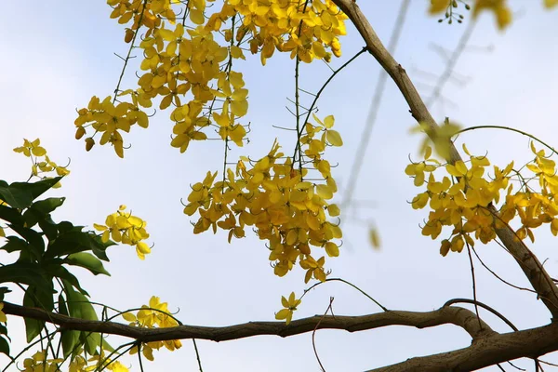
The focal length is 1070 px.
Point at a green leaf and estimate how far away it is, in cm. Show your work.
Pixel: (82, 312)
Endpoints: (66, 281), (94, 352)
Span in the image = √((94 − 66)² + (352 − 281)²) = 76 px
Actual span ≈ 16.6 cm
Distance from the camera = focal length × actual span / span in the image = 1070 × 16.6 / 76 = 233.7 cm
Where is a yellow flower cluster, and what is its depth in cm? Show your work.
Pixel: (277, 204)
Endpoints: (186, 205), (333, 204)
Span in the image = √((333 − 186)² + (205 − 204)²) = 147 px
Actual span ≈ 24.3 cm
Distance from the camera = focal length × actual span / span in the image = 1070 × 24.3 / 147 = 176.9 cm
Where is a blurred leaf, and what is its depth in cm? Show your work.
Pixel: (87, 262)
Endpoints: (68, 256), (110, 274)
Span in the image = √((110 − 68)² + (274 − 256)²) = 46 px
Actual span ≈ 9.6 cm
Distance from the camera = focal length × actual span / span in the image = 1070 × 9.6 / 46 = 223.3 cm
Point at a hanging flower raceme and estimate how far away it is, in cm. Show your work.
Pixel: (126, 231)
Endpoints: (106, 219), (150, 247)
Span in the image = √((150 − 106)² + (247 − 219)²) = 52 px
Actual span ≈ 10.3 cm
Distance from the camera = focal length × actual span / span in the image = 1070 × 10.3 / 52 = 211.9 cm
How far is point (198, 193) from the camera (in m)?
1.824
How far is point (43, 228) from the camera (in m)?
2.169
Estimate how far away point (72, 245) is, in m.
2.167
